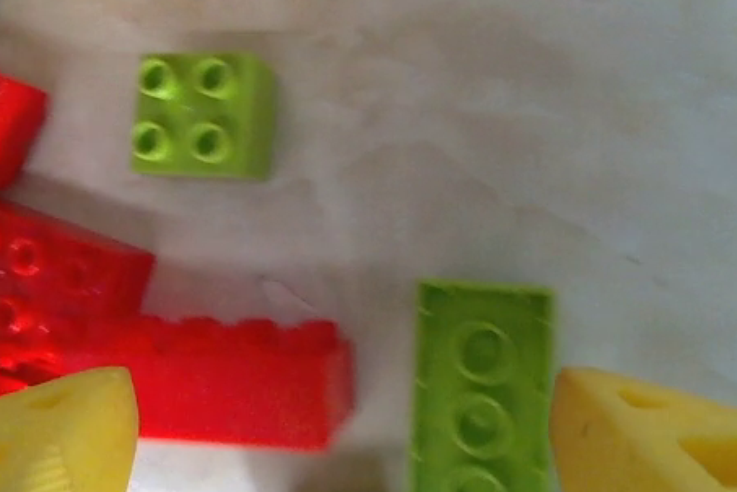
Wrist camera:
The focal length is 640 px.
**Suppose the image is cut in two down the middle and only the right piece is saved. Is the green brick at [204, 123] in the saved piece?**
no

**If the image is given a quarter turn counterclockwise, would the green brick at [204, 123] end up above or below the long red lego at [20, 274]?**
above

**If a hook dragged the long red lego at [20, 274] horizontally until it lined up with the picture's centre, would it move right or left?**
right

